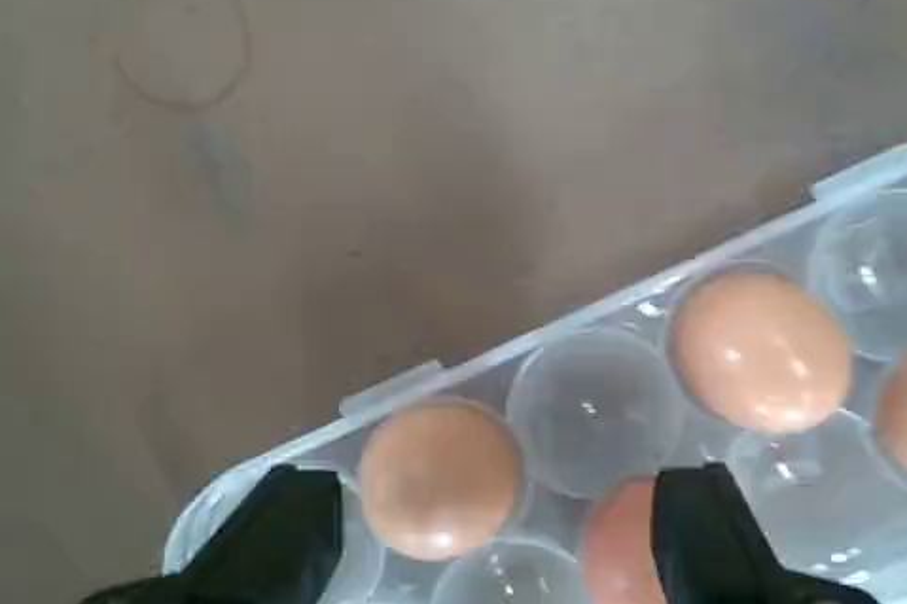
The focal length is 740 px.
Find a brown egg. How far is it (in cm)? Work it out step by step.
Location: (440, 470)
Opposite edges: (366, 515), (513, 442)
Size in the image = √((513 − 366)² + (515 − 442)²) = 164 px
Real size ≈ 4.3 cm
Distance from the camera = focal length × real size ÷ size in the image = 740 × 4.3 ÷ 164 = 19.4 cm
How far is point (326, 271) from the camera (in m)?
0.231
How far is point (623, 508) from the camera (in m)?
0.207
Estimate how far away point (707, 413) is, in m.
0.215
